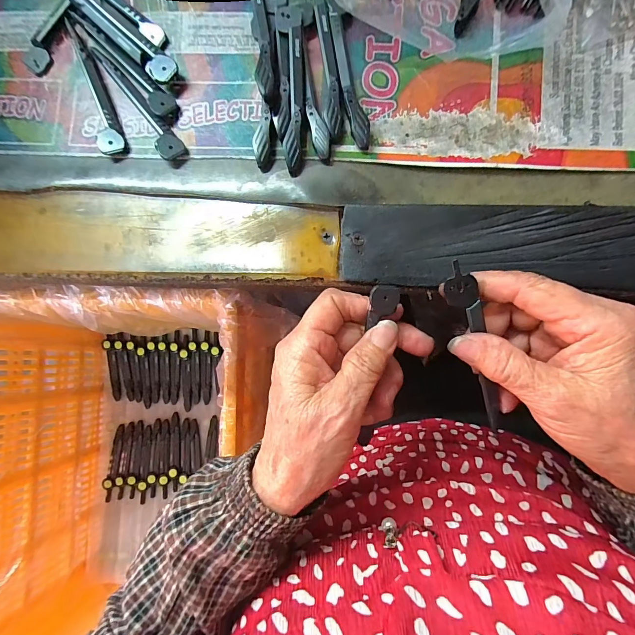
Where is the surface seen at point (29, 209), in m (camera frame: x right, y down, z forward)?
(-0.197, -0.072, 0.244)

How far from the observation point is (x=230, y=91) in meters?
0.24

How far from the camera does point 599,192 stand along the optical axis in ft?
0.68

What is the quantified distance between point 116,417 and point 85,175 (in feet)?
1.65

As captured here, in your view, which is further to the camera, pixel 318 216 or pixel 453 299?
pixel 318 216

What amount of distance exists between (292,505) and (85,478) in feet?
1.91

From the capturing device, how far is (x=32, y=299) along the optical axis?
1.316ft

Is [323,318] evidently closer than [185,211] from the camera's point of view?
Yes

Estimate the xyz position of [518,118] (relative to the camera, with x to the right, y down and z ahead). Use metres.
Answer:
(0.129, -0.126, 0.218)

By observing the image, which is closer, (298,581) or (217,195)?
(298,581)

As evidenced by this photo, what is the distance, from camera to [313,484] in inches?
6.39

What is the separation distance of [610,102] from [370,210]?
16.7cm

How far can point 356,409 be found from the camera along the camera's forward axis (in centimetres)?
16.4

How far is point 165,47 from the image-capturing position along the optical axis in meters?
0.25

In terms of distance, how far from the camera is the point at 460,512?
220 mm

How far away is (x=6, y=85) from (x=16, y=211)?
0.10m

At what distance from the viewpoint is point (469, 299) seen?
178 mm

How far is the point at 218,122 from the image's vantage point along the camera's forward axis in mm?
239

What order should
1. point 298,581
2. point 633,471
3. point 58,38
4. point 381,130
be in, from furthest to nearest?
point 58,38
point 381,130
point 298,581
point 633,471

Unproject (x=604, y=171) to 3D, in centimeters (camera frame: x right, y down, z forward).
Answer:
(17.9, -8.9, 20.8)

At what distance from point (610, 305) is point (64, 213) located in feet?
1.07

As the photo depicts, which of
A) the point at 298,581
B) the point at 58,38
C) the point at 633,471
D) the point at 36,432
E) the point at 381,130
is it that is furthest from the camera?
the point at 36,432

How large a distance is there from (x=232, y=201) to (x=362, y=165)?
87 mm
